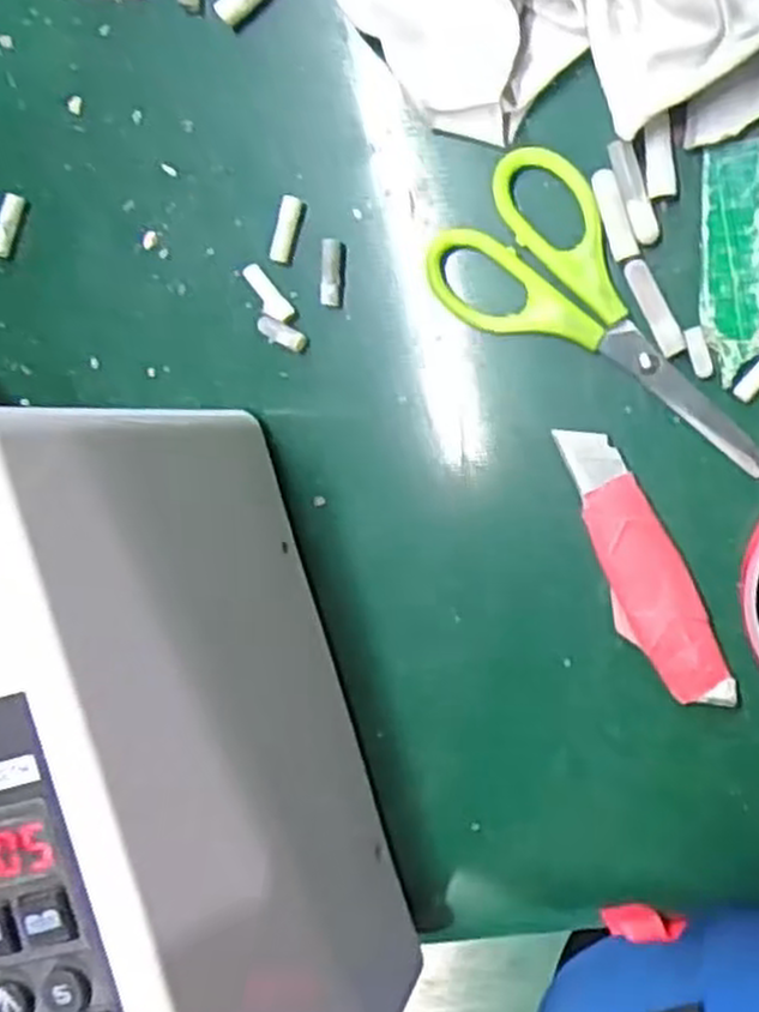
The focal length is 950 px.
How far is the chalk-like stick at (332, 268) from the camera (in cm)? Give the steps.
Opposite edges: (332, 238), (331, 308)
Real size ≈ 2.4 cm
Size in the image = √((332 - 331)² + (308 - 238)²) = 70 px
Depth = focal length · real size / size in the image = 950 · 2.4 / 70 = 32.6 cm
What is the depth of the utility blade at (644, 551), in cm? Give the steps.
Opposite edges: (586, 432), (695, 703)
Real size ≈ 9.7 cm
Size in the image = √((695 - 586)² + (703 - 432)²) = 292 px
Depth = focal length · real size / size in the image = 950 · 9.7 / 292 = 31.6 cm
